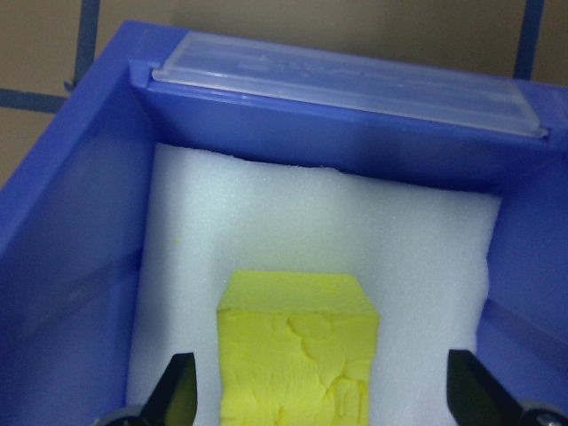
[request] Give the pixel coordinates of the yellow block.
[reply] (298, 346)
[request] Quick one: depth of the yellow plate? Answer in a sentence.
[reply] I can't see the yellow plate here.
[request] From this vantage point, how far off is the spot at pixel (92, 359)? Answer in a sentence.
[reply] The camera sees the spot at pixel (92, 359) at a depth of 0.167 meters.
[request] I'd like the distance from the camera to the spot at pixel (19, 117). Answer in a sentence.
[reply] The spot at pixel (19, 117) appears at a camera distance of 0.229 meters.
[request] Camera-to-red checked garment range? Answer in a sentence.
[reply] I'd need a view that shows the red checked garment, and this one doesn't.
